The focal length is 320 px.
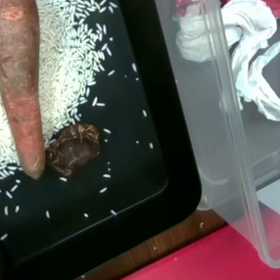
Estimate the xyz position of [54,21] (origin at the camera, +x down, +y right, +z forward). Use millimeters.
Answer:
(-83, -60, 226)

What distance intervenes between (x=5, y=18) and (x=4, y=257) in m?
0.175

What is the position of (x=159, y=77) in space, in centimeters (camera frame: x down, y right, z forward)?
(-4.7, 1.5, 23.9)

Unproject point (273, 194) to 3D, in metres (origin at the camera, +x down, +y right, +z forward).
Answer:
(0.052, 0.127, 0.296)

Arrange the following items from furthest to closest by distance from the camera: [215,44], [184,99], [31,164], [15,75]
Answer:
1. [184,99]
2. [31,164]
3. [15,75]
4. [215,44]

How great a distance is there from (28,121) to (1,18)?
0.212 ft

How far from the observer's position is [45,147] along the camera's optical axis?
0.781ft

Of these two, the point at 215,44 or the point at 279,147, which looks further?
the point at 279,147

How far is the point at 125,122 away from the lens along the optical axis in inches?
10.35

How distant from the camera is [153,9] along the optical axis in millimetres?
213

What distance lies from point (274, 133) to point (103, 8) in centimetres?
21.2

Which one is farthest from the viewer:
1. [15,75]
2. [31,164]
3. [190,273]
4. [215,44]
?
[190,273]

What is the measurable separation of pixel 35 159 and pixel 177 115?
0.351 feet

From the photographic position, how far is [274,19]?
0.258m

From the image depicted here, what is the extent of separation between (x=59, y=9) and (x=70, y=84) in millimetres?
53

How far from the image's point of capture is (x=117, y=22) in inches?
9.60

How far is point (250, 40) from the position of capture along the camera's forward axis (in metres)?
0.260

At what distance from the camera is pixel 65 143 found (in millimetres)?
228

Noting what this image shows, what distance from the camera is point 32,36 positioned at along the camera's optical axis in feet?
0.637

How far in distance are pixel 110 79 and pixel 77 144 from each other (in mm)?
59

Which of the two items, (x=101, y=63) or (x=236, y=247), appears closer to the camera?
(x=101, y=63)

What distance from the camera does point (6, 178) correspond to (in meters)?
0.236

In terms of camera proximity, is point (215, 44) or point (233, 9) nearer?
point (215, 44)
